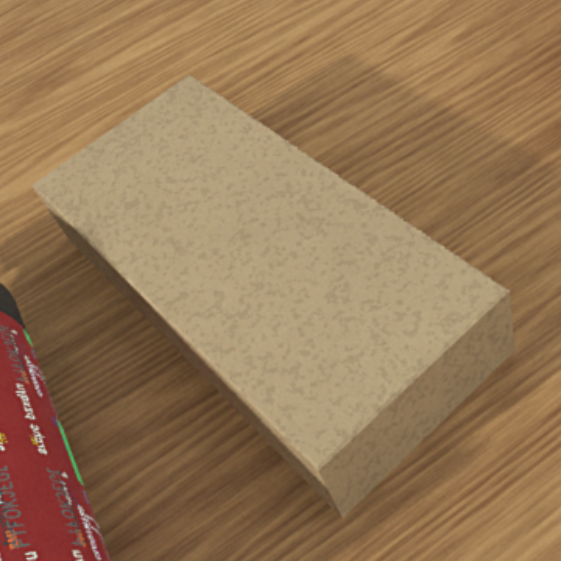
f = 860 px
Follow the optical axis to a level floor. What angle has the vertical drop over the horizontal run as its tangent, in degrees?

50

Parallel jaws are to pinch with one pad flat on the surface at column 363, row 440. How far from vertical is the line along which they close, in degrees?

89

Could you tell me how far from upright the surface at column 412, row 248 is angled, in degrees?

90

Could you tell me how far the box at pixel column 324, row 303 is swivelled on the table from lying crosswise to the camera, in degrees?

51

